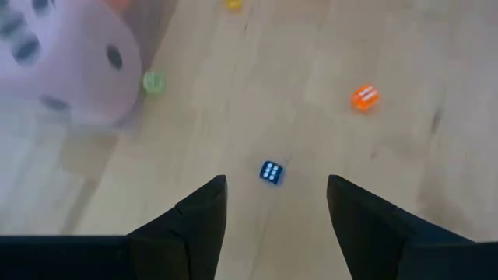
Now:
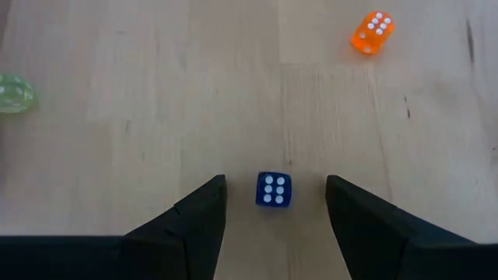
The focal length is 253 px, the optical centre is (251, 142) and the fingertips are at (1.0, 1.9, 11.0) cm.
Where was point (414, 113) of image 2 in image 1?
[377, 156]
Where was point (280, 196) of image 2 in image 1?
[272, 175]
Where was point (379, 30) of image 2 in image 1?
[366, 97]
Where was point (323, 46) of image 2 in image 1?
[333, 97]
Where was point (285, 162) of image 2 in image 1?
[285, 160]
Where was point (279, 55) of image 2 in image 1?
[304, 96]
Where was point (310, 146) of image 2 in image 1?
[303, 155]
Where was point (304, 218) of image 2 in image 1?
[288, 194]
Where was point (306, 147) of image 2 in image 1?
[300, 155]
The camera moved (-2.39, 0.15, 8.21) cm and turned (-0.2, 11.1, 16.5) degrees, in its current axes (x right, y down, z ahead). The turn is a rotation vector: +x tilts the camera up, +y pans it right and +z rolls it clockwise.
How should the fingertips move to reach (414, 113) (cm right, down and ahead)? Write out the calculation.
Match in image 1: (377, 156)
Lens distortion: small
Corrected for the turn = (377, 156) rotated by (0.2, -11.1, -16.5) degrees = (320, 127)
Parallax in x = 320 - 414 = -94 px
Pixels from centre = 320 - 251 = 69 px
Depth = (focal length · move right - pixels from centre · move ahead) / parallax = (253 · (-2.39) - 69 · 8.21) / (-94) = (-604.67 - 566.49) / (-94) = -1171.16 / (-94) = 12.5 cm
Right of the camera = (x - centre x) · depth / focal length = (414 - 251) · 12.5 / 253 = 8.1 cm
Down from the camera = (y - centre y) · depth / focal length = (113 - 142) · 12.5 / 253 = -1.4 cm
Offset = (right, down, depth) - fingertips = (8.1, -1.4, 12.5) - (1.0, 1.9, 11.0) = (7.1, -3.3, 1.5) cm
Would closing now pinch that exact spot? no
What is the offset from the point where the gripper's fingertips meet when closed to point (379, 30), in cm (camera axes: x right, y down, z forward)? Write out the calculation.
Match in image 1: (366, 97)
Lens distortion: small
Corrected for the turn = (366, 97) rotated by (0.2, -11.1, -16.5) degrees = (296, 77)
Parallax in x = 296 - 379 = -83 px
Pixels from centre = 296 - 251 = 45 px
Depth = (focal length · move right - pixels from centre · move ahead) / parallax = (253 · (-2.39) - 45 · 8.21) / (-83) = (-604.67 - 369.45) / (-83) = -974.12 / (-83) = 11.7 cm
Right of the camera = (x - centre x) · depth / focal length = (379 - 251) · 11.7 / 253 = 5.9 cm
Down from the camera = (y - centre y) · depth / focal length = (30 - 142) · 11.7 / 253 = -5.2 cm
Offset = (right, down, depth) - fingertips = (5.9, -5.2, 11.7) - (1.0, 1.9, 11.0) = (4.9, -7.1, 0.7) cm
Would closing now pinch that exact spot? no
